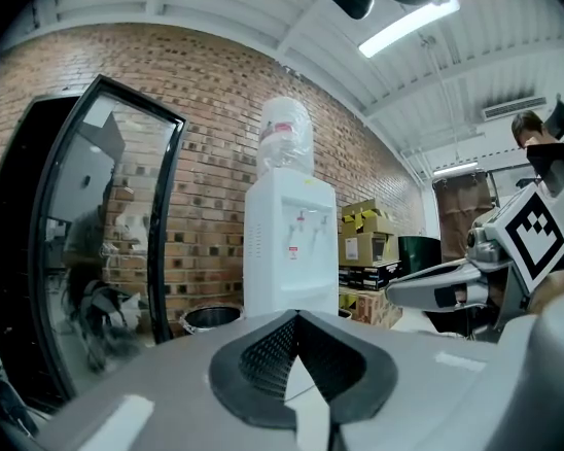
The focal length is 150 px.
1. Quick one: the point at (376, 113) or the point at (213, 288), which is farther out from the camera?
The point at (376, 113)
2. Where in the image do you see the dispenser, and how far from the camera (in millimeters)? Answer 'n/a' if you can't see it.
(289, 244), 505 mm
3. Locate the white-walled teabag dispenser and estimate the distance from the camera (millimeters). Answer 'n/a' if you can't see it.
n/a
